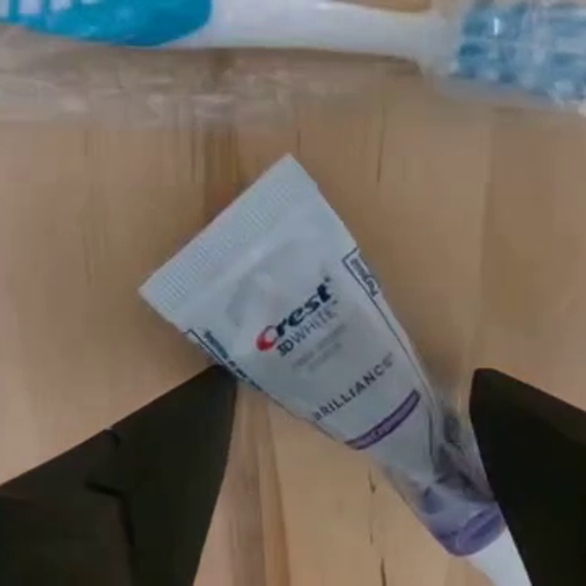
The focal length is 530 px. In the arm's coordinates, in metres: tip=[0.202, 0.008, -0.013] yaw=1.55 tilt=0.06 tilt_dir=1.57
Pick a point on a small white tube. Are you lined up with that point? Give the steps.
Small white tube: at (321, 383)
Where the gripper would land: (364, 385)
Gap right in the picture ≈ -0.009 m
Gap up in the picture ≈ 0.009 m
Picture right, in the arm's axes = (cos(yaw), sin(yaw)) = (cos(1.55), sin(1.55)) = (0.021, 1.000)
Picture up, in the arm's axes = (-sin(yaw), cos(yaw)) = (-1.000, 0.021)
Move = gap right × picture right + gap up × picture up = -0.009 × (0.021, 1.000) + 0.009 × (-1.000, 0.021) = (-0.009, -0.009) m
Goal = tip + move = (0.202, 0.008) + (-0.009, -0.009) = (0.193, -0.001) m
Length of the move = √((-0.009)² + (-0.009)²) = 0.013 m
Lined up (within 0.02 m)? 0.013 < 0.02, so yes
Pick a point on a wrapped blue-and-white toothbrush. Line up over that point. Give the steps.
Wrapped blue-and-white toothbrush: at (284, 25)
Where the gripper would land: (364, 385)
Gap right in the picture ≈ -0.015 m
Gap up in the picture ≈ 0.067 m
Picture right, in the arm's axes = (cos(yaw), sin(yaw)) = (cos(1.55), sin(1.55)) = (0.021, 1.000)
Picture up, in the arm's axes = (-sin(yaw), cos(yaw)) = (-1.000, 0.021)
Move = gap right × picture right + gap up × picture up = -0.015 × (0.021, 1.000) + 0.067 × (-1.000, 0.021) = (-0.067, -0.014) m
Goal = tip + move = (0.202, 0.008) + (-0.067, -0.014) = (0.135, -0.006) m
Length of the move = √((-0.067)² + (-0.014)²) = 0.068 m
Lined up before the move (within 0.02 m)? 0.068 ≥ 0.02, so no
